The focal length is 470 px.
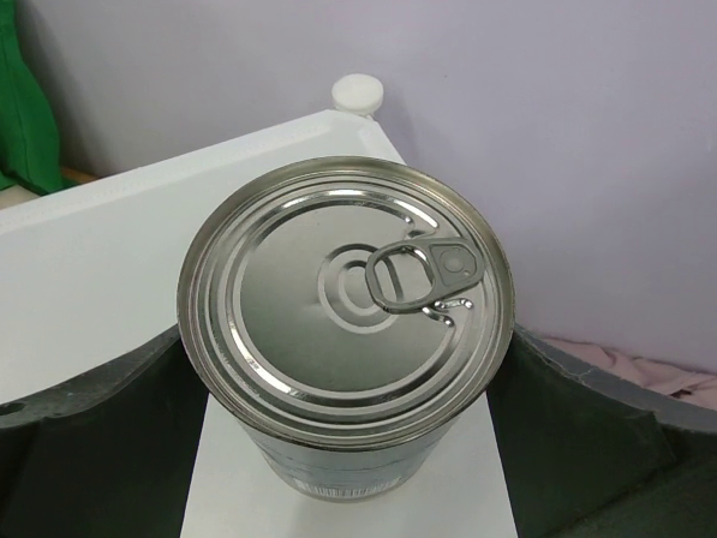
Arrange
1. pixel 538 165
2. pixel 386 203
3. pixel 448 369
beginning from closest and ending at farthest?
pixel 448 369 → pixel 386 203 → pixel 538 165

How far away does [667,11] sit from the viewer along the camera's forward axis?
0.252 m

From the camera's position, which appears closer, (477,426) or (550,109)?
(477,426)

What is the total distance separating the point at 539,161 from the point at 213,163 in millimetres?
235

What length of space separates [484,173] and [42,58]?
1.589ft

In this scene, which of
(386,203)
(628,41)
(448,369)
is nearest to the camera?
(448,369)

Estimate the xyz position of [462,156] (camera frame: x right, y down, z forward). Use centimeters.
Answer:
(8.3, -8.9, 37.5)

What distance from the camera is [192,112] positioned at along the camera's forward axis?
0.466 meters

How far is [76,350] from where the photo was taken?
0.232 metres

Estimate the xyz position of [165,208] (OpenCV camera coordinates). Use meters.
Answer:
(-0.115, -0.036, 0.278)

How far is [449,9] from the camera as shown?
291 millimetres

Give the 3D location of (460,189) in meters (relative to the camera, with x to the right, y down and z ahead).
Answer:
(0.087, -0.068, 0.402)

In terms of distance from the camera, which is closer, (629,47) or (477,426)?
(477,426)

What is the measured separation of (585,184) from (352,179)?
0.289m

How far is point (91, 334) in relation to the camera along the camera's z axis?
9.34 inches

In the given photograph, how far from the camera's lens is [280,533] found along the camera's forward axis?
0.187 meters

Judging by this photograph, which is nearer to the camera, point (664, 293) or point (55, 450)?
point (55, 450)

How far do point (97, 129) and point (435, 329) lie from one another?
0.603 meters

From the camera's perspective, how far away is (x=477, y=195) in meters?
0.400

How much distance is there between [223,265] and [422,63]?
26.6cm

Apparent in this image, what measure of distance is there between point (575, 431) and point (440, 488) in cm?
12.5

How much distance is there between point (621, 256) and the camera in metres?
0.401

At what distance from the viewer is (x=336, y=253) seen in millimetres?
117
